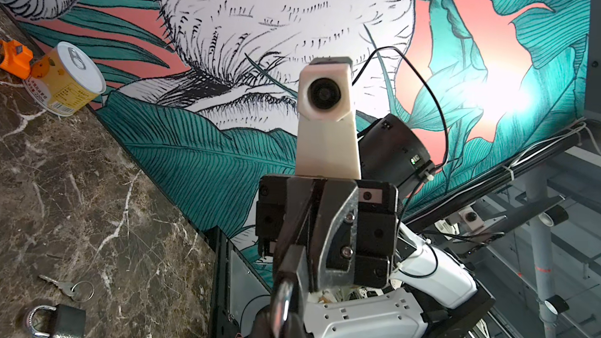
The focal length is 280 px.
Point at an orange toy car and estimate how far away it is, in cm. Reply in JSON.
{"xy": [13, 58], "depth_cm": 34.8}
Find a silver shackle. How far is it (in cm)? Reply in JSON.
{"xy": [283, 303], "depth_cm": 9.1}
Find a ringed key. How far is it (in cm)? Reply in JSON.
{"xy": [69, 288], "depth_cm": 29.2}
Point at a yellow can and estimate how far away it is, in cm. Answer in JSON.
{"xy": [67, 79], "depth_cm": 37.0}
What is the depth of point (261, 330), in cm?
8.3
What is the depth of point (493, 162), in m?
0.738
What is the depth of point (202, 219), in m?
0.690
